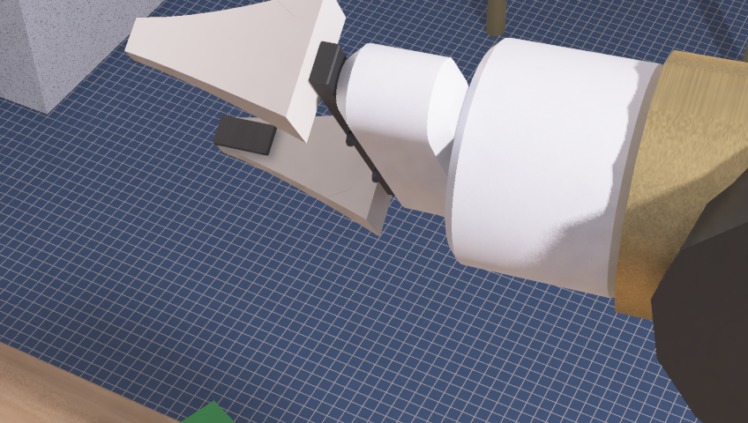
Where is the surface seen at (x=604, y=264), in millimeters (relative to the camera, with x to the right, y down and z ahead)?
(64, 15, 375)

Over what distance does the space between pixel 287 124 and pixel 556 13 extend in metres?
1.757

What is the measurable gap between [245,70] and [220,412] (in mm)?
339

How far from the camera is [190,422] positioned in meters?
0.680

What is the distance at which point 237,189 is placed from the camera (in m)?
1.823

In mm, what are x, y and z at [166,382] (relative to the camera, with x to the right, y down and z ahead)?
(-245, 201, 1600)

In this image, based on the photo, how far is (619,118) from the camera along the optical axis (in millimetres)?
368

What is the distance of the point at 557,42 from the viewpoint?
6.669ft

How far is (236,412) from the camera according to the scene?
1.567 meters

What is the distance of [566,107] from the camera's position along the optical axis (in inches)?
14.66

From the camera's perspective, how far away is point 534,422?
5.092ft

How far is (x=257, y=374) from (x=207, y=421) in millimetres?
932

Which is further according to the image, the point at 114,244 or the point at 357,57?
the point at 114,244

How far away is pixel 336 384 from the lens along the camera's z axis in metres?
1.594

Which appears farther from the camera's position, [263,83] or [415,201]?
[415,201]

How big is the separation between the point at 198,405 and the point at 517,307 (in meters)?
0.406

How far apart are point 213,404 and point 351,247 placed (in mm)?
1062

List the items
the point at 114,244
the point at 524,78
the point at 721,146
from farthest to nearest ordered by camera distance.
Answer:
the point at 114,244, the point at 524,78, the point at 721,146

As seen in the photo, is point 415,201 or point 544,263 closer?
point 544,263

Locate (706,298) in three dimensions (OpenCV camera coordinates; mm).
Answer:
(86, 22, 350)

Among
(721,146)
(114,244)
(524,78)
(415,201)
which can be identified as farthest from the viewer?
(114,244)

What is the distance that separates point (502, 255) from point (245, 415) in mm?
1212

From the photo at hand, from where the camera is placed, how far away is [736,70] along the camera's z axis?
0.374m
